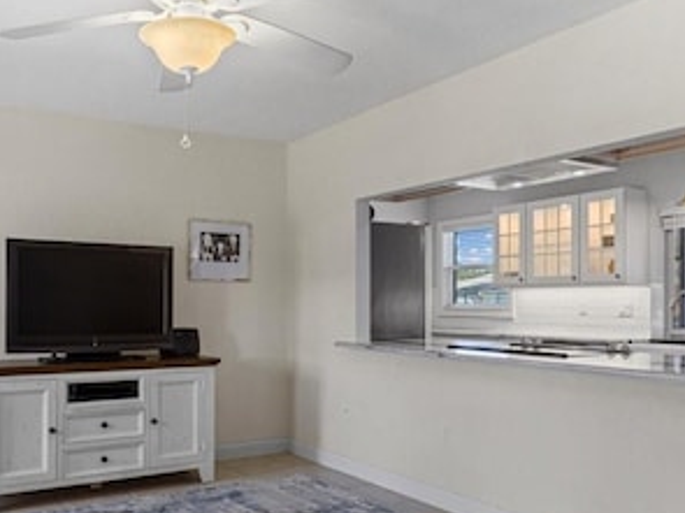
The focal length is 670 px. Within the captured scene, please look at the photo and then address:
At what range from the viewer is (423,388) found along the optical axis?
13.5 ft

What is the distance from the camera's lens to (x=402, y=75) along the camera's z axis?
386 cm

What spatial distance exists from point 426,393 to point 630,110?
75.9 inches

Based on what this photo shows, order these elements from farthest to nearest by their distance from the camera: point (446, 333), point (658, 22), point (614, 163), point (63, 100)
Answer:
1. point (446, 333)
2. point (63, 100)
3. point (614, 163)
4. point (658, 22)

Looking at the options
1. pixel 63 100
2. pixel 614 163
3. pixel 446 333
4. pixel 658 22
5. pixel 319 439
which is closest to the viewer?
pixel 658 22

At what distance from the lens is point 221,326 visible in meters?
4.99

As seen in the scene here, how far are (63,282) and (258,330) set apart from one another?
5.37 ft

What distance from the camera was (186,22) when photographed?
2301 millimetres

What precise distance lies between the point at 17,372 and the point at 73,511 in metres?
0.86

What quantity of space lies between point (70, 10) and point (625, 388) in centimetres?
295

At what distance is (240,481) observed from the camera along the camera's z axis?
426 cm

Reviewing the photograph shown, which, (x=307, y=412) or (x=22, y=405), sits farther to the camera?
(x=307, y=412)

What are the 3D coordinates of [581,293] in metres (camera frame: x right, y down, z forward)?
(2.00, 0.34, 6.02)

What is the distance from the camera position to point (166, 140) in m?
4.82

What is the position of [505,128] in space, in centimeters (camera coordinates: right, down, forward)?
(79, -63, 356)

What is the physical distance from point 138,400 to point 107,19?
98.7 inches

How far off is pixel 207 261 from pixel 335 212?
1.02 metres

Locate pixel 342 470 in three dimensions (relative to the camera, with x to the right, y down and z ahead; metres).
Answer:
(-0.02, 1.51, 4.63)

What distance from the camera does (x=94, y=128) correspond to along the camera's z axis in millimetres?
4503

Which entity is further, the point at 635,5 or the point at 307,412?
the point at 307,412

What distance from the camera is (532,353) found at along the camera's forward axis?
377cm

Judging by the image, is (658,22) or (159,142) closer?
(658,22)

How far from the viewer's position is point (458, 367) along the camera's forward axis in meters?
3.93
